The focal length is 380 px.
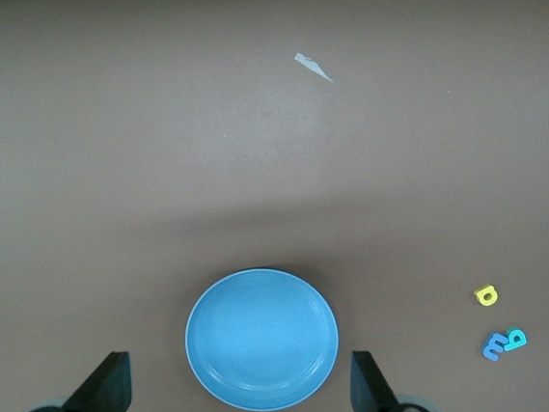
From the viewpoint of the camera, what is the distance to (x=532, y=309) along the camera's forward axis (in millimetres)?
507

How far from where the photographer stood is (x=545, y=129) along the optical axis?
0.481 m

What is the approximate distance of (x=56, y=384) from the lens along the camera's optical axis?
50.8 centimetres

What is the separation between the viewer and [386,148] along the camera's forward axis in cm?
48.0

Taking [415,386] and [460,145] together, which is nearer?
[460,145]

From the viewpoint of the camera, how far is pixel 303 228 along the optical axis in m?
0.490

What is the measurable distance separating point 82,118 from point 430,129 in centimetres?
44.0

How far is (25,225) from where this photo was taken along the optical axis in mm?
482

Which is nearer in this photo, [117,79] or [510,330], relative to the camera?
[117,79]

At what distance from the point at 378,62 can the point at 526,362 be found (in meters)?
0.455

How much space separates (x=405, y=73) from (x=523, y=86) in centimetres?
14.9

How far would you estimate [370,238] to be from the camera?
0.493 meters

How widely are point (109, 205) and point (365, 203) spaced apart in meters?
0.332

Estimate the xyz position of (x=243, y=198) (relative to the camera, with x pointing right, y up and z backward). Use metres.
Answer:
(-0.040, 0.010, -0.484)

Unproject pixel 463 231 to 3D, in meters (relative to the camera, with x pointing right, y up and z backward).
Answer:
(0.248, -0.033, -0.494)

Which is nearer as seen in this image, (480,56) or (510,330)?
(480,56)

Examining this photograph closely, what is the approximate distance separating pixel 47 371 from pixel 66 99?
37.3 centimetres

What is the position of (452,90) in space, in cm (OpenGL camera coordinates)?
(22.2, 14.4, -47.3)

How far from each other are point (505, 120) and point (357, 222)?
22.5 centimetres

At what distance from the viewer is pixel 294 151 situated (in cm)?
47.8

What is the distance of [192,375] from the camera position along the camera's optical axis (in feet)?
1.673
